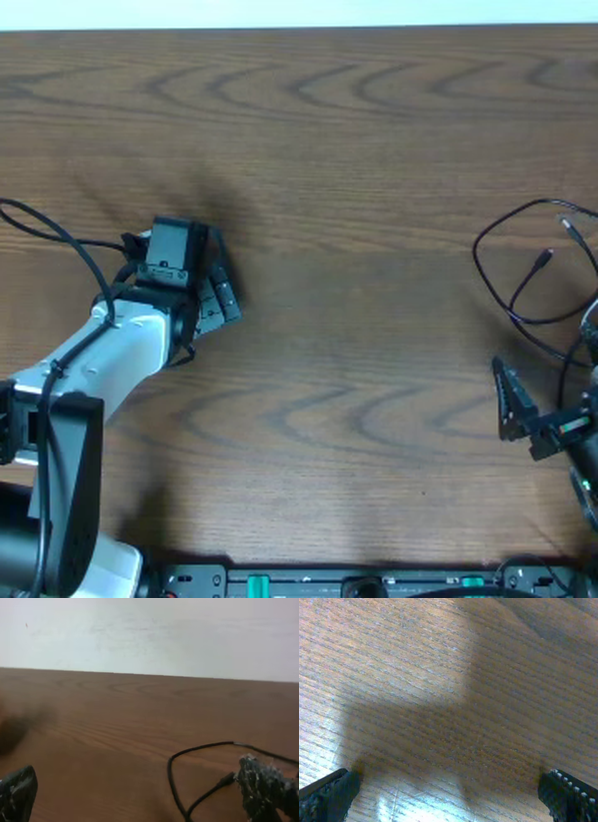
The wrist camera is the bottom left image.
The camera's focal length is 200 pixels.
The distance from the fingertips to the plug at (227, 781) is 24.1 cm.
